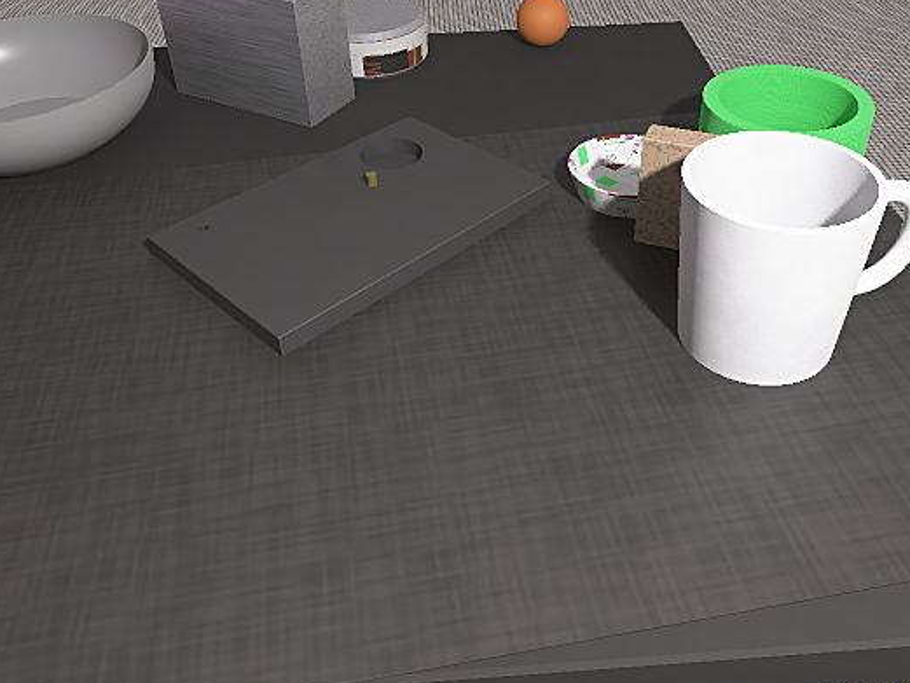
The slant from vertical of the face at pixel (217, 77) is 0 degrees.
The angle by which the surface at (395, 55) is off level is 90 degrees.
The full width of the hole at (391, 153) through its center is 4 cm.
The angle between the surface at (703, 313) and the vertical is 4 degrees.
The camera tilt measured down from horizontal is 41 degrees.
